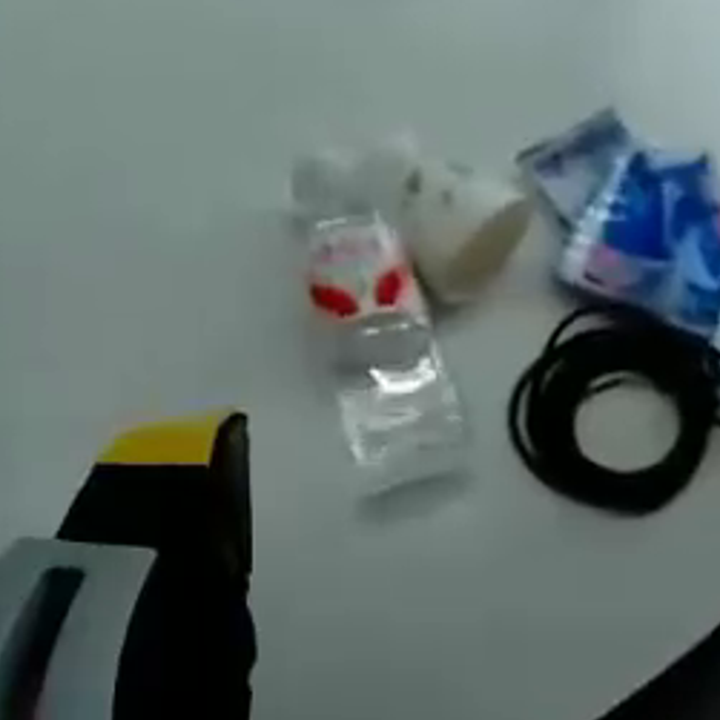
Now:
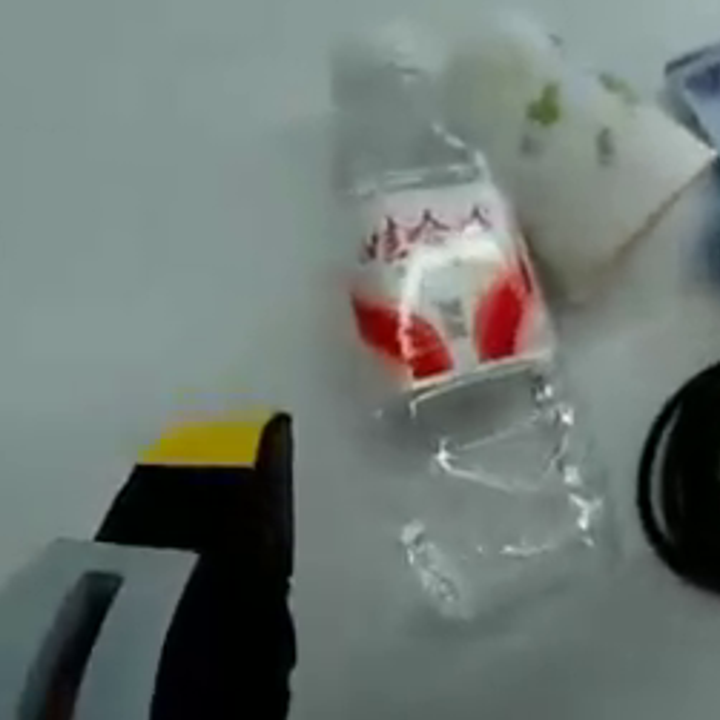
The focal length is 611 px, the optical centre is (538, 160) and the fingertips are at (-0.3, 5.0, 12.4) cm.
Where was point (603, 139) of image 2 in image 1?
[448, 196]
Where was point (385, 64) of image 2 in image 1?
[321, 170]
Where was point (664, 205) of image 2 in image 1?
[486, 228]
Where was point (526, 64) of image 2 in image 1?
[403, 160]
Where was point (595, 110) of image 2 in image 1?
[441, 182]
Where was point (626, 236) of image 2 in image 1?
[464, 248]
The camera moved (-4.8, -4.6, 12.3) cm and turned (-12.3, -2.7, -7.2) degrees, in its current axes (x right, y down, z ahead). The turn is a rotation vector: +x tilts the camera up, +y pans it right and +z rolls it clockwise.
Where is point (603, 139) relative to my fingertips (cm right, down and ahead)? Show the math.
In image 1: (448, 196)
Lens distortion: small
Corrected for the turn = (448, 196) rotated by (12.3, 2.7, 7.2) degrees = (481, 55)
Disparity in x = 481 - 603 = -122 px
Pixels from centre = 481 - 538 = -57 px
Depth = (focal length * move right - pixels from centre * move ahead) / disparity = (611 * (-4.8) - (-57) * 12.3) / (-122) = (-2932.8 - (-701.1)) / (-122) = -2231.7 / (-122) = 18.3 cm
Right of the camera = (x - centre x) * depth / focal length = (603 - 538) * 18.3 / 611 = 1.9 cm
Down from the camera = (y - centre y) * depth / focal length = (139 - 160) * 18.3 / 611 = -0.6 cm
From the fingertips = (right, down, depth) - fingertips = (1.9, -0.6, 18.3) - (-0.3, 5.0, 12.4) = (2.2, -5.6, 5.9) cm
If I closed now, would that point be between the fingertips? no
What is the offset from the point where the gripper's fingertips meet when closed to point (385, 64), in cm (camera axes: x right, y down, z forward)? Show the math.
In image 1: (321, 170)
Lens distortion: small
Corrected for the turn = (321, 170) rotated by (12.3, 2.7, 7.2) degrees = (357, 12)
Disparity in y = 12 - 64 = -52 px
Pixels from centre = 12 - 160 = -148 px
Depth = (focal length * move down - pixels from centre * move ahead) / disparity = (611 * (-4.6) - (-148) * 12.3) / (-52) = (-2810.6 - (-1820.4)) / (-52) = -990.2 / (-52) = 19.0 cm
Right of the camera: about -4.9 cm
Down from the camera: about -3.1 cm
From the fingertips = (right, down, depth) - fingertips = (-4.9, -3.1, 19.0) - (-0.3, 5.0, 12.4) = (-4.6, -8.1, 6.6) cm
If I closed now, would that point be between the fingertips? no
